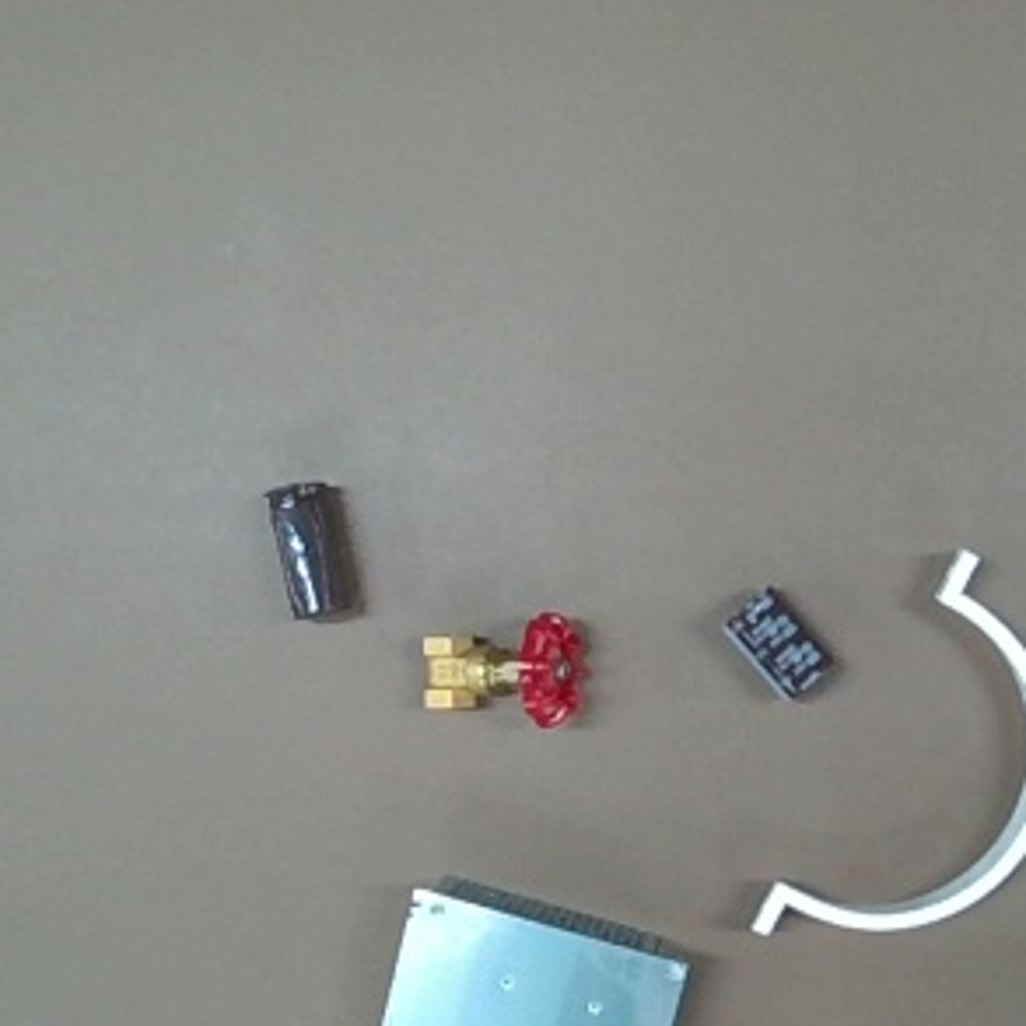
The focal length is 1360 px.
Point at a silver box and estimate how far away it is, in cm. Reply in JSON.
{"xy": [530, 1013], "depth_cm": 62.3}
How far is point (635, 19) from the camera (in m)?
0.62
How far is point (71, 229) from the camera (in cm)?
64.9
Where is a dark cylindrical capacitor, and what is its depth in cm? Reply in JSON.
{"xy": [306, 513], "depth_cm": 62.6}
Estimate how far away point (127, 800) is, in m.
0.67
